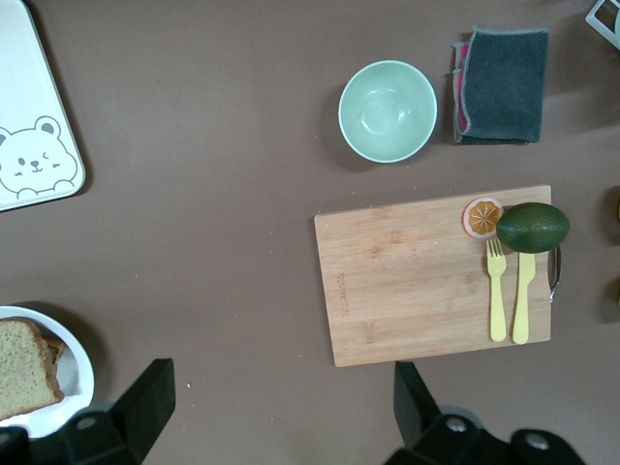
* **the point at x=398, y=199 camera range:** 53.1 centimeters
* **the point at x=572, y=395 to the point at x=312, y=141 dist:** 57.1 centimeters
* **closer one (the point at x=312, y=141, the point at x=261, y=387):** The point at x=312, y=141
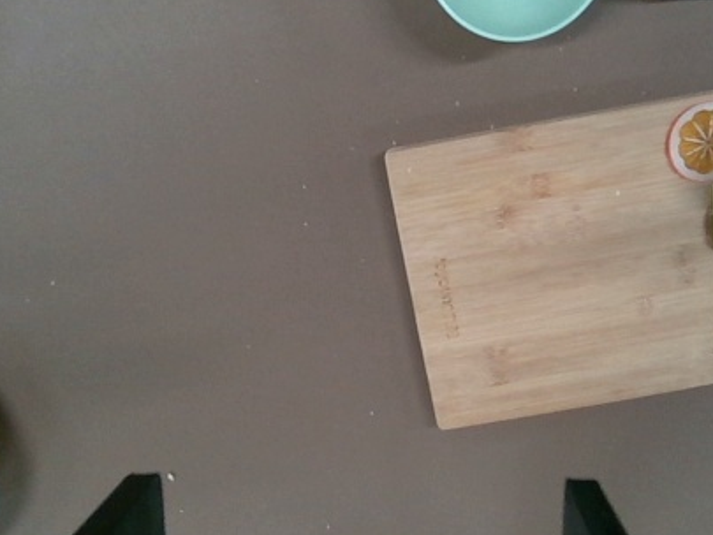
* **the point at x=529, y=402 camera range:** 55.5 centimeters
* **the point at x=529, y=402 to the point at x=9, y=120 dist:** 45.5 centimeters
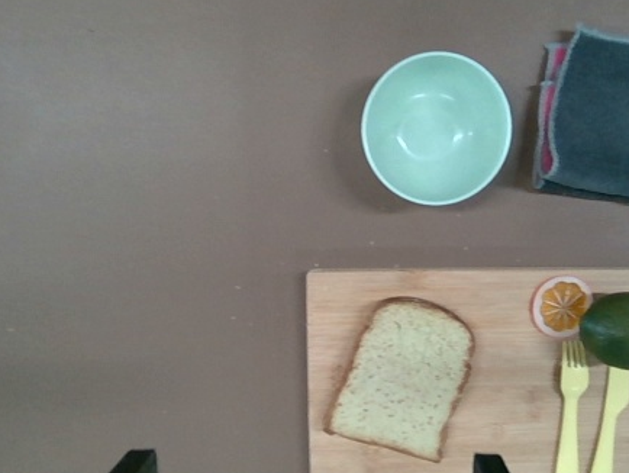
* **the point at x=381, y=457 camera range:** 52.6 centimeters
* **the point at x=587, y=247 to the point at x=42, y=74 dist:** 51.2 centimeters
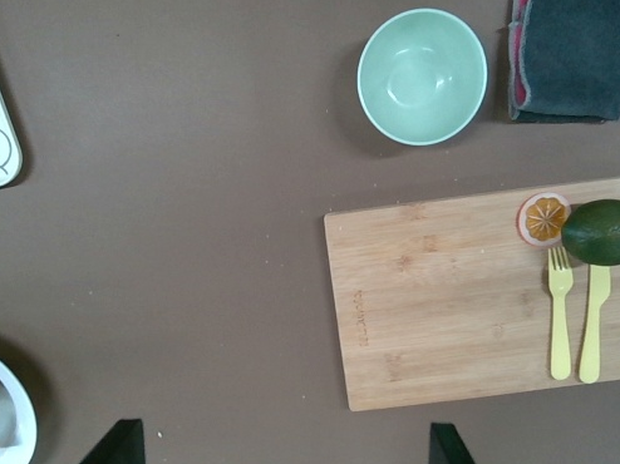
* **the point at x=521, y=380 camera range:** 55.0 centimeters
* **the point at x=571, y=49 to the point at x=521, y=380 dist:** 36.0 centimeters
